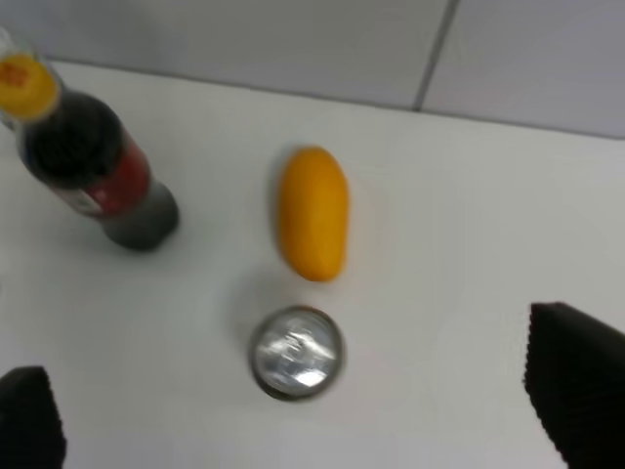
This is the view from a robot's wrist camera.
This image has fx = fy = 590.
Locate a mango and estimate the distance from the camera (millimeters). Don't guess: give "unknown" if it isn't shown. 312,211, 482 millimetres
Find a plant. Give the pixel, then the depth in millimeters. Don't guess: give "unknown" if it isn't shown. unknown
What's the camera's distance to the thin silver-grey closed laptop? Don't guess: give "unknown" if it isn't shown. unknown
